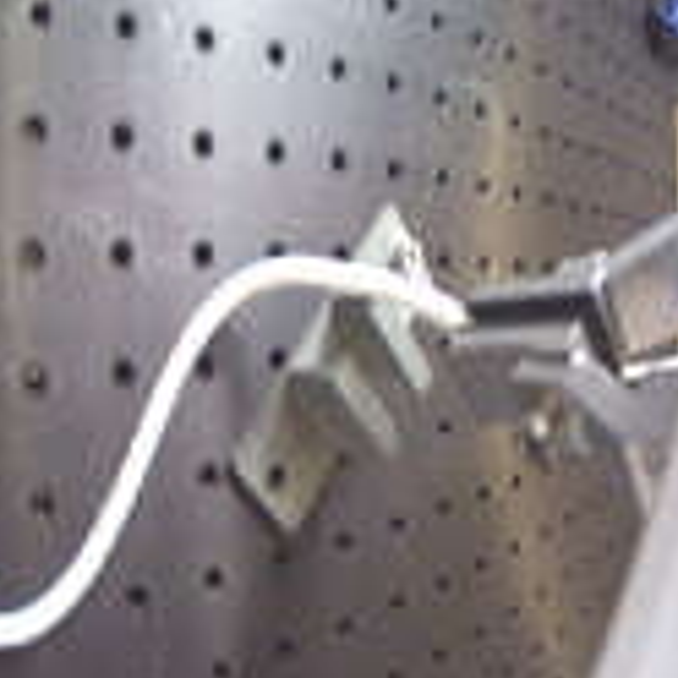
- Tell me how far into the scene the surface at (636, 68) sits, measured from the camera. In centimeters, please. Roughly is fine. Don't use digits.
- thirty-three centimetres
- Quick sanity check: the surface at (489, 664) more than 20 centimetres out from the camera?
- yes
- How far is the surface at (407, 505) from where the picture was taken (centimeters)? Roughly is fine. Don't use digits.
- twenty-one centimetres
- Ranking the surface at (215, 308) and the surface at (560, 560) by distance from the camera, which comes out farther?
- the surface at (560, 560)
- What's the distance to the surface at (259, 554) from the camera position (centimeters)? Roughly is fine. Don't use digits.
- eighteen centimetres
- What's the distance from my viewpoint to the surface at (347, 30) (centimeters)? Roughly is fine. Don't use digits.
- nineteen centimetres
